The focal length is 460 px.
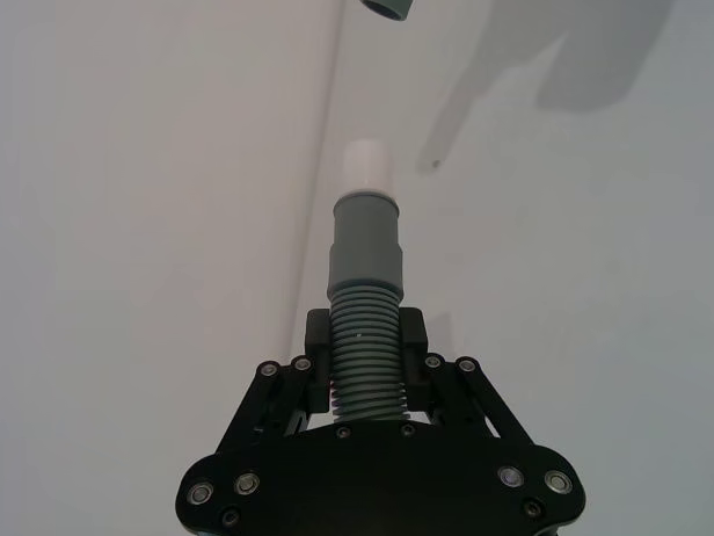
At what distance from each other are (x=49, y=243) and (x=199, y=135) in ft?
0.547

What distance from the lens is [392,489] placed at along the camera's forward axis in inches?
3.33

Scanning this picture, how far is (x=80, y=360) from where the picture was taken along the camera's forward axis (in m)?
0.365

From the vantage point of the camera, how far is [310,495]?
0.083m

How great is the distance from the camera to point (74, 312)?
365 millimetres

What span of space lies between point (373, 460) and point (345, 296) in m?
0.059

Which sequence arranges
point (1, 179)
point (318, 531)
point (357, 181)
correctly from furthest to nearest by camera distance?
1. point (1, 179)
2. point (357, 181)
3. point (318, 531)

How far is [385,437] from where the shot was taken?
9.6 centimetres

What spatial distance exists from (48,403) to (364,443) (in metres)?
0.368

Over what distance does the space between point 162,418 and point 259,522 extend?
359mm

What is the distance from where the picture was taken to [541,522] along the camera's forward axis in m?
0.080

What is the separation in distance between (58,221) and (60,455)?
0.189 metres

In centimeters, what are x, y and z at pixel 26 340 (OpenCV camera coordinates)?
(-26.0, 5.7, 35.1)

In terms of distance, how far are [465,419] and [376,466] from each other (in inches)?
1.28

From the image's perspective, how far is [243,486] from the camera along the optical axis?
86 mm

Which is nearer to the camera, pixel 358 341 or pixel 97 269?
pixel 358 341

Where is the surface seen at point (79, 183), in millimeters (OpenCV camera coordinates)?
(-232, -70, 377)

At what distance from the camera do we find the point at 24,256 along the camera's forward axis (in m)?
0.354

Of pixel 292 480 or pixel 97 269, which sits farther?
pixel 97 269

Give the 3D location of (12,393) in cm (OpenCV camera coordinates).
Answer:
(-26.9, 9.8, 34.8)

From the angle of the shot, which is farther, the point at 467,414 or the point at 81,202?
the point at 81,202

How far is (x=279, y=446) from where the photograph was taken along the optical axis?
0.095m

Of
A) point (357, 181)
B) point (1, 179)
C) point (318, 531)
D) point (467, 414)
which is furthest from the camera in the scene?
point (1, 179)
